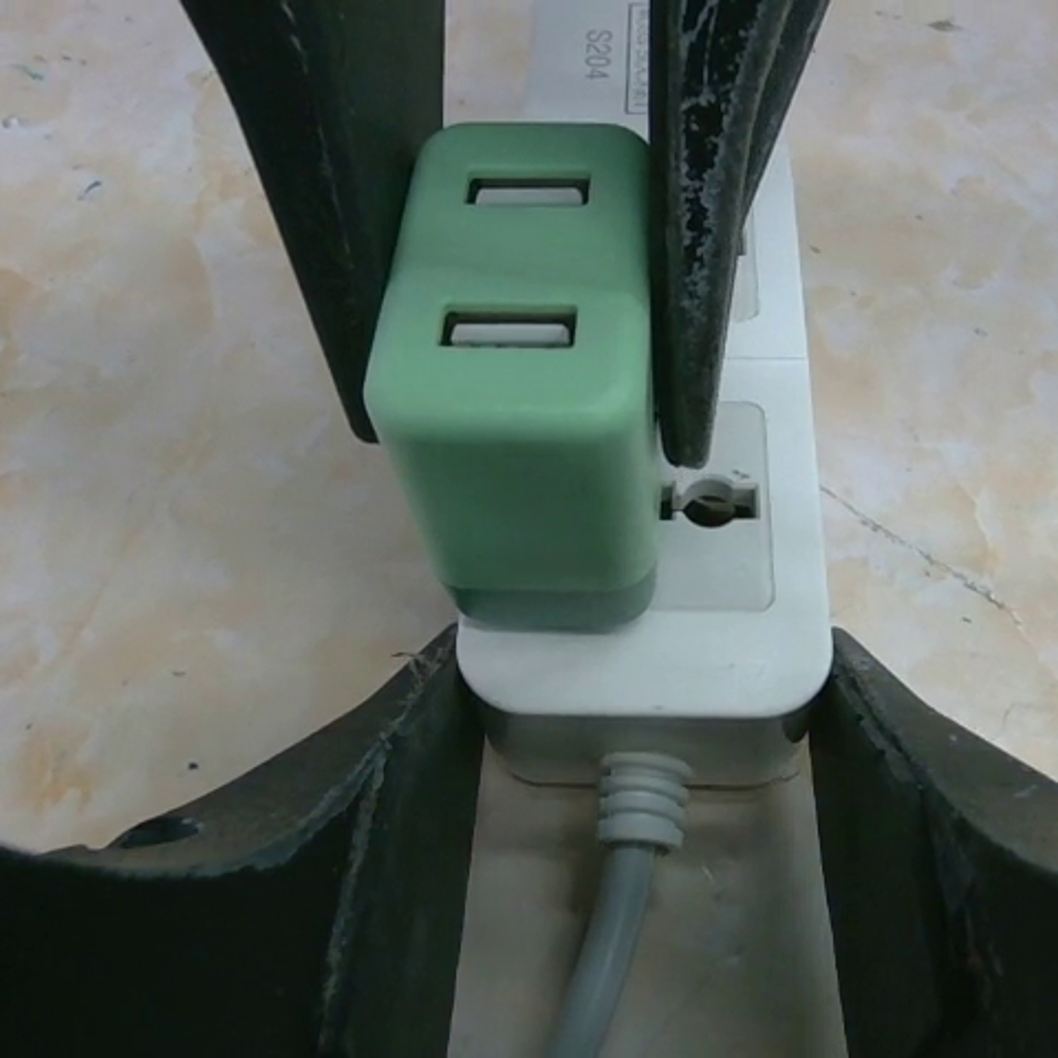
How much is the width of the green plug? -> 25 mm
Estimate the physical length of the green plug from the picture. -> Roughly 57 mm.
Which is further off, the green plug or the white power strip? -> The farther one is the white power strip.
